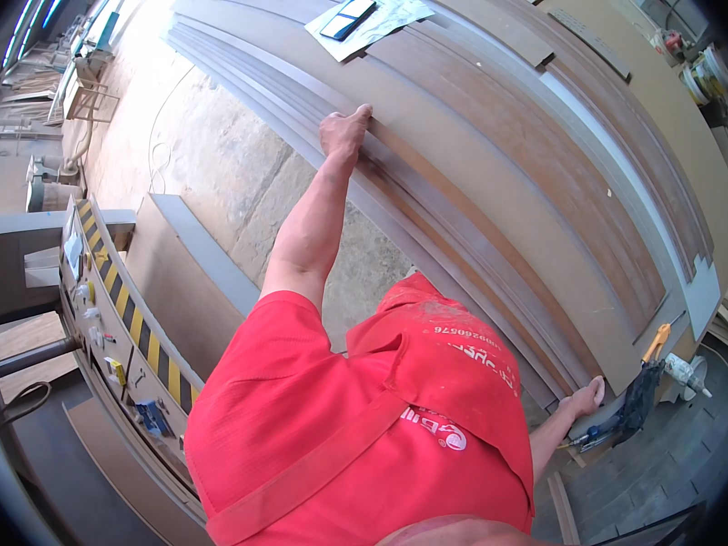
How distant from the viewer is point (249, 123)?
1.642 m

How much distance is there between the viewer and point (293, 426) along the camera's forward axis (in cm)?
17.7

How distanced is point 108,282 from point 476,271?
146.6 centimetres

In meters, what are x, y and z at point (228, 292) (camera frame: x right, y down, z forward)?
(-0.769, 0.111, 1.456)

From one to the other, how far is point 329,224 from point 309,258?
0.224 feet

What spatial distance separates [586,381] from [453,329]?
0.465 m

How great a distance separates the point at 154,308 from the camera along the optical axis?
1702 millimetres

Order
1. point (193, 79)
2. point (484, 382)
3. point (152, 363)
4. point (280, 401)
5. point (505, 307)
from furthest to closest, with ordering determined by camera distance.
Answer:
1. point (193, 79)
2. point (152, 363)
3. point (505, 307)
4. point (484, 382)
5. point (280, 401)

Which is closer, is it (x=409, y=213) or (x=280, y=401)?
(x=280, y=401)

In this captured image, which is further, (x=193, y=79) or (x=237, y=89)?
(x=193, y=79)

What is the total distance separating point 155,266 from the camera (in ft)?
5.230

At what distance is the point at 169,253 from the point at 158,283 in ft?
1.026

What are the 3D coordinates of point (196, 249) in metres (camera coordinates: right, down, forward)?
(-1.059, -0.146, 1.544)

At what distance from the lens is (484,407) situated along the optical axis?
0.251m

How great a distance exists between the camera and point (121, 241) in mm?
1640

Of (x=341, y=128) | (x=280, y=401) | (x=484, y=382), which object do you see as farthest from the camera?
(x=341, y=128)

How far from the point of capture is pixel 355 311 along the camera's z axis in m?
1.557

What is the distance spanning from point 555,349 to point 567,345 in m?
0.034

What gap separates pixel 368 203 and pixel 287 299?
1.137 feet

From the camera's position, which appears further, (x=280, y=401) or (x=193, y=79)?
(x=193, y=79)

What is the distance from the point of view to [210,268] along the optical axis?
1.511 meters

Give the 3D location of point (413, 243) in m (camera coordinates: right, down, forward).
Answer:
(0.104, -0.063, 0.584)

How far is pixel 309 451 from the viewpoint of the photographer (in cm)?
16.6
